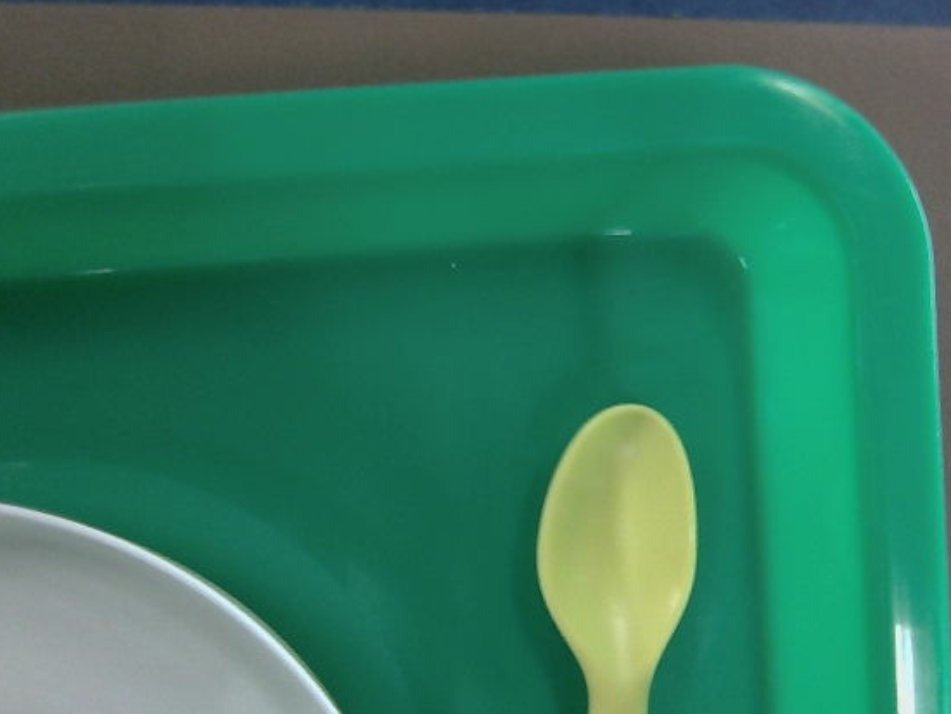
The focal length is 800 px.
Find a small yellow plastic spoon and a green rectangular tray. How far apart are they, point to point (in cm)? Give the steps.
Small yellow plastic spoon: at (616, 540), depth ≈ 15.3 cm
Green rectangular tray: at (325, 161), depth ≈ 13.6 cm
Offset across the image ≈ 8.4 cm
Depth offset = 15.3 - 13.6 = 1.7 cm
Total distance = sqrt(offset across the image^2 + depth offset^2) = sqrt(8.4^2 + 1.7^2) = 8.6 cm
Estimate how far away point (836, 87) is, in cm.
17.0
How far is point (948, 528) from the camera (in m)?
0.18
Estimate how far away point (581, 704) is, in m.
0.17
